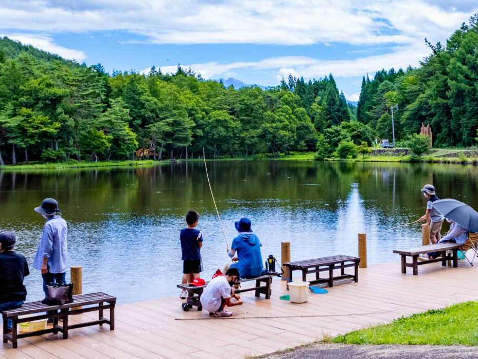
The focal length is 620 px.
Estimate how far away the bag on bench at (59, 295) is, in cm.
737.1
